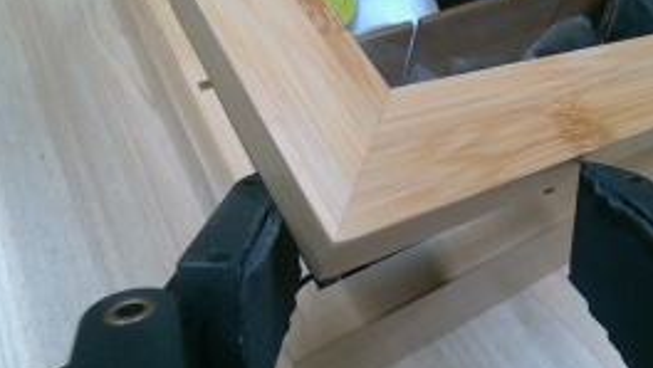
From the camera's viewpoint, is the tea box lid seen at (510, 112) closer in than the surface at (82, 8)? Yes.
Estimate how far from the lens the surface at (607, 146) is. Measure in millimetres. Around 93 mm.
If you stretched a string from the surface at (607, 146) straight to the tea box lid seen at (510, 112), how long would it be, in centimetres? Looks like 1.9 cm.
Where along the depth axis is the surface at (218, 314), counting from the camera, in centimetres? Looks like 6.9 cm.
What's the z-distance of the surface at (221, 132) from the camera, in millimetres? Estimated at 125 mm.
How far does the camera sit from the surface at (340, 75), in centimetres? It's 9.2 cm away.
